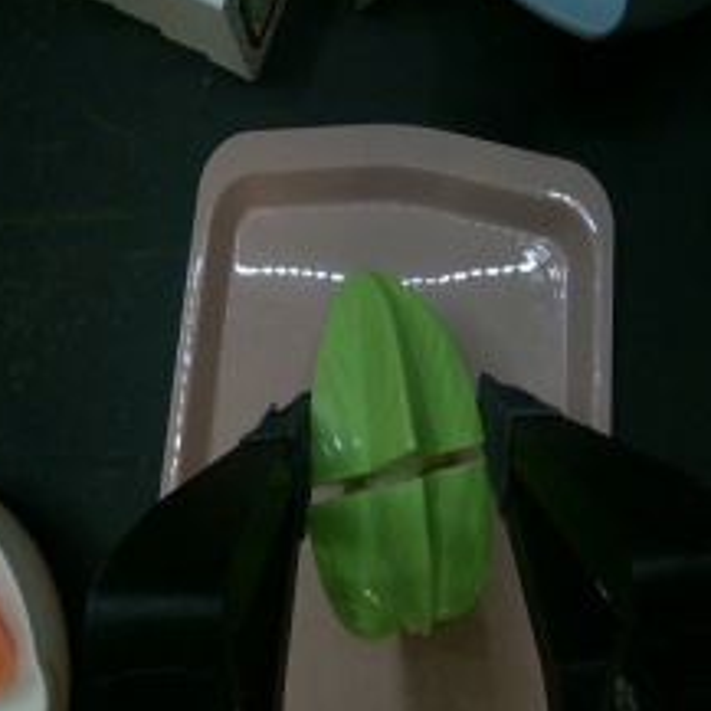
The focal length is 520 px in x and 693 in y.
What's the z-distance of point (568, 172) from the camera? 0.176 meters from the camera.
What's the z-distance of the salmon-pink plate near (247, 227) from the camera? 0.197 meters from the camera.
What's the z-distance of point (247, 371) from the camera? 0.192 meters from the camera.
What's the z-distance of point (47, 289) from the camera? 0.208 meters from the camera.
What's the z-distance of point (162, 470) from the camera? 0.193 meters from the camera.
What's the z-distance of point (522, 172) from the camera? 0.177 meters from the camera.
